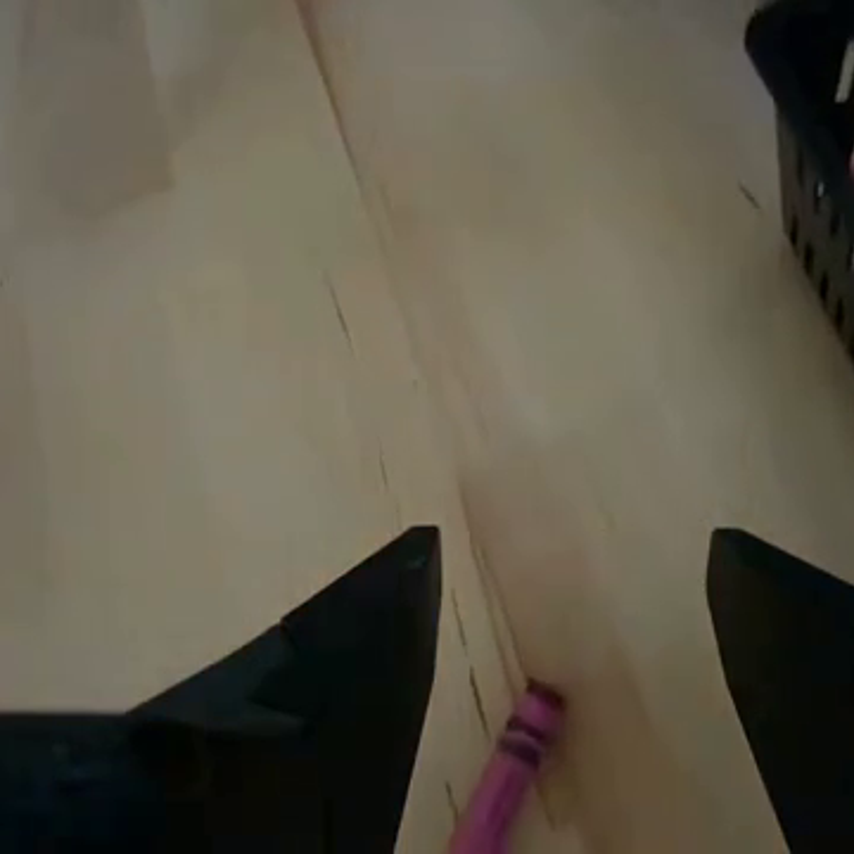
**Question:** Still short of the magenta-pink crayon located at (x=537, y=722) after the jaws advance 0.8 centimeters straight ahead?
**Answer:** Yes

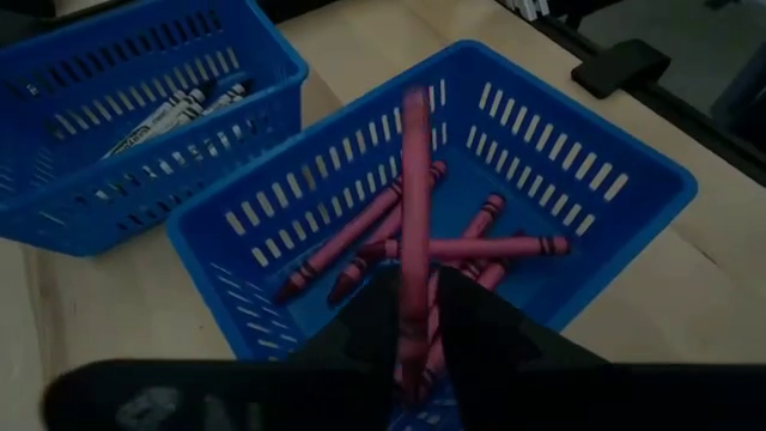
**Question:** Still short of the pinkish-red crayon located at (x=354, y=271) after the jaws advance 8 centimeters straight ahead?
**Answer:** No

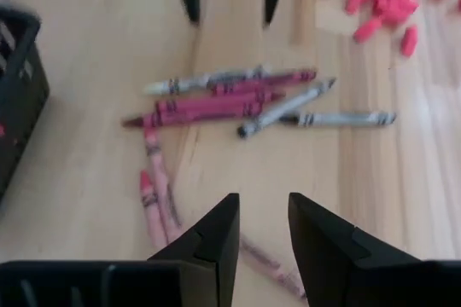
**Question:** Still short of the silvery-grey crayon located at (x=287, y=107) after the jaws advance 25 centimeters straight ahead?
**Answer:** No

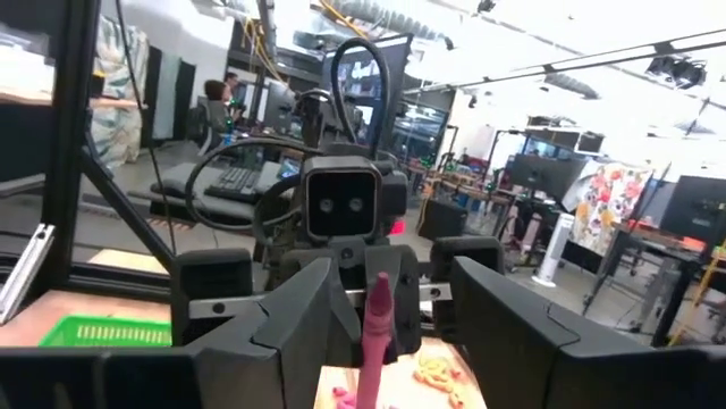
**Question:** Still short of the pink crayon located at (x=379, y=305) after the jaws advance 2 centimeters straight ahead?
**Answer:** No

